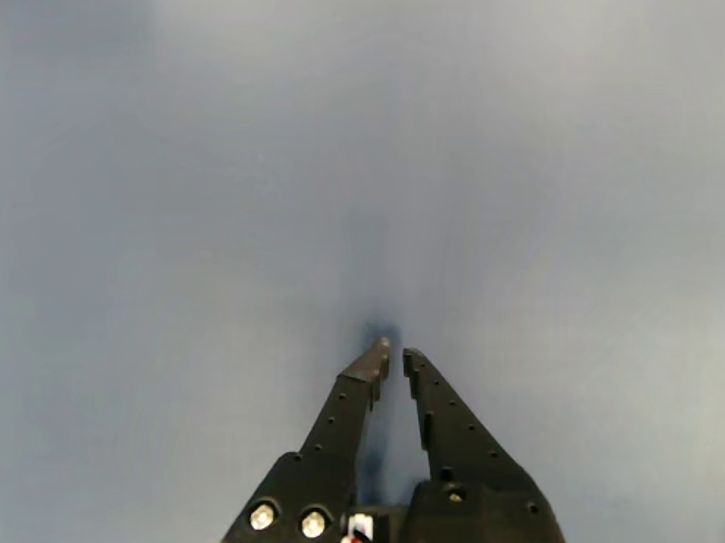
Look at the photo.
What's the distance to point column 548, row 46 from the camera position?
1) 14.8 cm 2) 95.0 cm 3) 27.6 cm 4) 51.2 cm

1

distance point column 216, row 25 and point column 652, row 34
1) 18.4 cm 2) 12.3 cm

1

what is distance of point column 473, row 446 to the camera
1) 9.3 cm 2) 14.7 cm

1

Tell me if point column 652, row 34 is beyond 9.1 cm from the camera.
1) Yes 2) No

1

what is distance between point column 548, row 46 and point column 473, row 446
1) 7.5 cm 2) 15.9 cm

2

